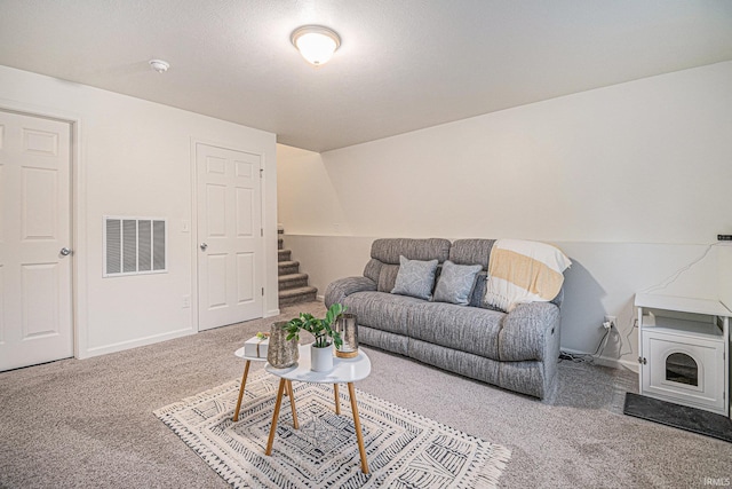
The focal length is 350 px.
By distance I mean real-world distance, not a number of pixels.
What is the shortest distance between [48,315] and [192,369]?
132cm

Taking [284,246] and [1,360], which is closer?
[1,360]

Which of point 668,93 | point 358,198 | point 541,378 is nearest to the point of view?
point 541,378

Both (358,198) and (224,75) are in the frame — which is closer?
(224,75)

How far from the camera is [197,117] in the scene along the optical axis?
3.65 metres

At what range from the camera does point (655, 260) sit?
268 centimetres

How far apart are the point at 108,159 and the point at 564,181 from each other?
4.10 meters

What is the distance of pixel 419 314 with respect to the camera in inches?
111

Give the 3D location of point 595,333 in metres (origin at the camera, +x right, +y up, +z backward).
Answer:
(1.95, -0.76, -2.94)

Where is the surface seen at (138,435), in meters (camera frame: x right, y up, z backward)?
(-1.22, -1.02, -1.85)

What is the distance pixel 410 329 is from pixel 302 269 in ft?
10.1

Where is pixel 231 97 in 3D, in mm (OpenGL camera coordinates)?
(-1235, 1346, -3180)

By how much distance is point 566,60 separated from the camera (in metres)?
2.45

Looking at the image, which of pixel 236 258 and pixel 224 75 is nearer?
pixel 224 75

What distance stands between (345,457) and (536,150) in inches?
120

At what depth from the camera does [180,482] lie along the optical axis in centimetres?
151

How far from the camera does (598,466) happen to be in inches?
63.6

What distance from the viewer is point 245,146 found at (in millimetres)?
4082

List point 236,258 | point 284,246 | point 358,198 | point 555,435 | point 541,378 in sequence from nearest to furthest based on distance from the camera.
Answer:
point 555,435, point 541,378, point 236,258, point 358,198, point 284,246

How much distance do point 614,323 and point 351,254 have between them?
3072 millimetres

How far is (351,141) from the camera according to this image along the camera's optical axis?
471cm

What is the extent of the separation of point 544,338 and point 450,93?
2149 mm

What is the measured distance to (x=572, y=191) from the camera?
3107 millimetres
